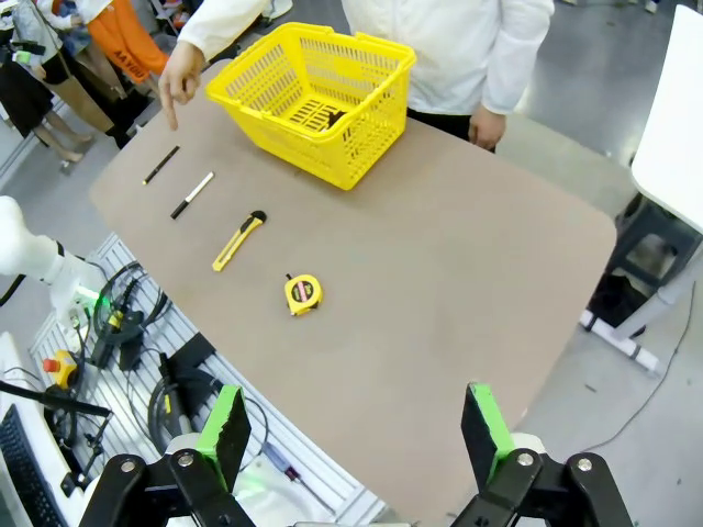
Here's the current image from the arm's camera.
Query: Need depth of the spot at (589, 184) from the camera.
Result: Roughly 65.8 inches from the viewpoint.
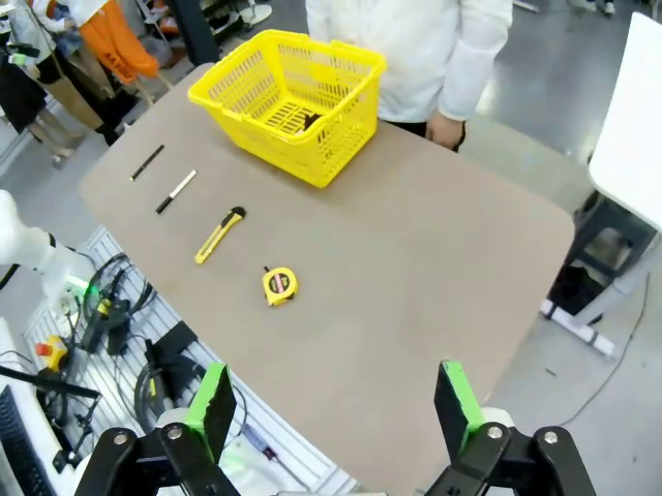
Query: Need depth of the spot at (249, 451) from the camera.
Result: Roughly 26.3 inches from the viewpoint.
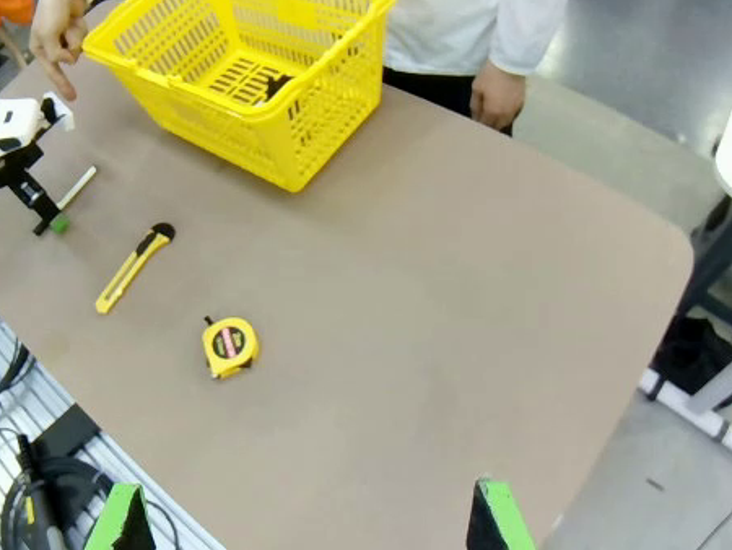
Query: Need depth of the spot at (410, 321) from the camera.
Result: Roughly 25.2 inches from the viewpoint.
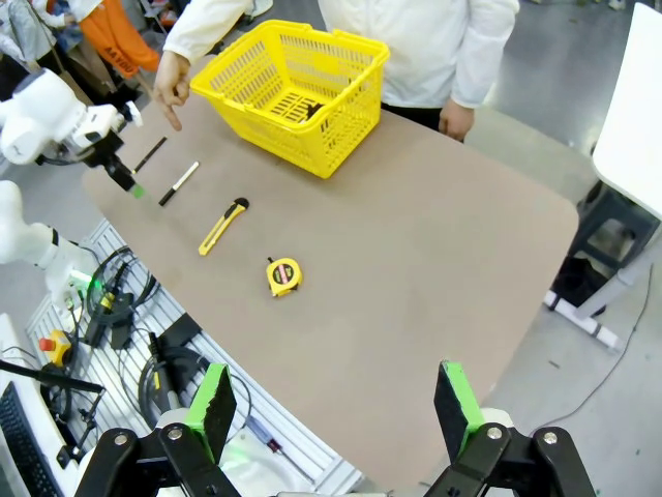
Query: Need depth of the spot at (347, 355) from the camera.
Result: Roughly 23.0 inches from the viewpoint.
